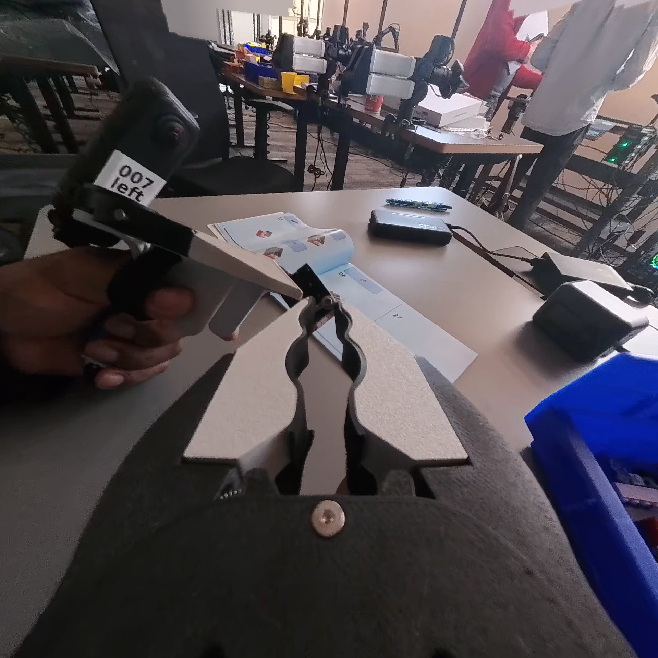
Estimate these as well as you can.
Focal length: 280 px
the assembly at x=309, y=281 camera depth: 16 cm.
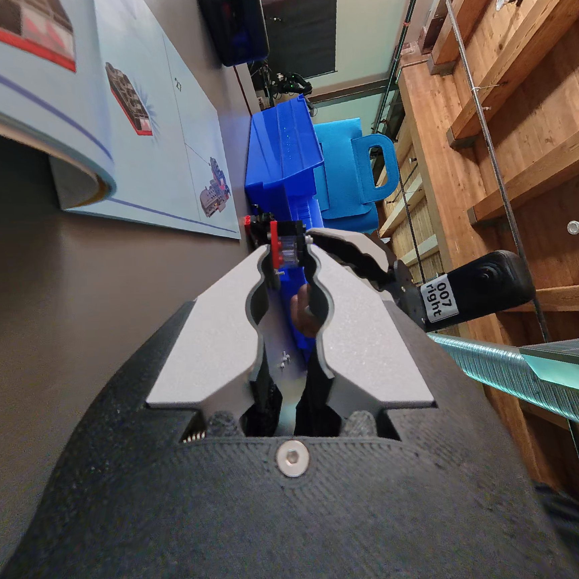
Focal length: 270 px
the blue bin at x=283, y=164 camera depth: 34 cm.
